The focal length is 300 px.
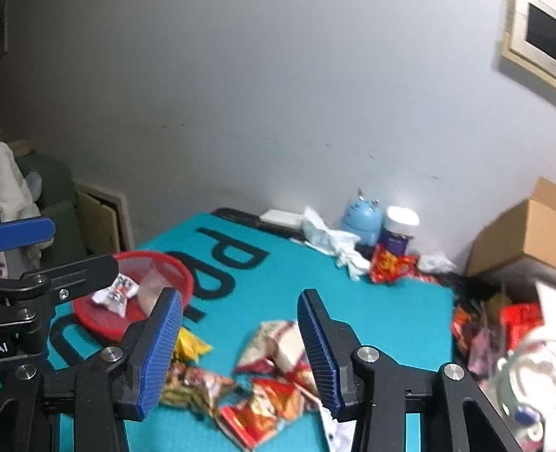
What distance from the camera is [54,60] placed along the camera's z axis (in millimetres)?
877

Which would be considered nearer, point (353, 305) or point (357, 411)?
point (357, 411)

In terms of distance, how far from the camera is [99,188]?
40.48 inches

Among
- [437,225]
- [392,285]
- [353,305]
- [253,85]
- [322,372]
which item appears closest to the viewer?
[322,372]

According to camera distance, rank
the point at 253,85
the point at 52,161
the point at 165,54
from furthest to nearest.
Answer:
1. the point at 52,161
2. the point at 165,54
3. the point at 253,85

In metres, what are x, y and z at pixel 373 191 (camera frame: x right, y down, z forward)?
(0.201, -0.071, 0.608)

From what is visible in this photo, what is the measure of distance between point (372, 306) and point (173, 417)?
344mm

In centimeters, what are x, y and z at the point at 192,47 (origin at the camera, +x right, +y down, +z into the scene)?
(-20.1, -44.5, 63.2)

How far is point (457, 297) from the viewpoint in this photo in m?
0.486

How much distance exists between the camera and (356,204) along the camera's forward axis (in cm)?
58.1

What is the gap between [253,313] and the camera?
1.456ft

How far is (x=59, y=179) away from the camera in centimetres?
103.9

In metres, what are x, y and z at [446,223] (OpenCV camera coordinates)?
(0.354, -0.004, 0.563)

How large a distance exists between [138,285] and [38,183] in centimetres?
92.4

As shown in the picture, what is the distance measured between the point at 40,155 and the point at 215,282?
1354 millimetres

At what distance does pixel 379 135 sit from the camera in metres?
0.556

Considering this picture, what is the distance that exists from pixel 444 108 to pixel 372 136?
16.0 cm

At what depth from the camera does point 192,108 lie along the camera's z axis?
70.9cm

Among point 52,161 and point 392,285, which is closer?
point 392,285

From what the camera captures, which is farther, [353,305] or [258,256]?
[258,256]

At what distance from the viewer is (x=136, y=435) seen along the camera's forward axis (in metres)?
0.246

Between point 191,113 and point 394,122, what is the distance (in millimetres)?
494

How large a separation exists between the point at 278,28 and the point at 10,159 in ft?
2.488
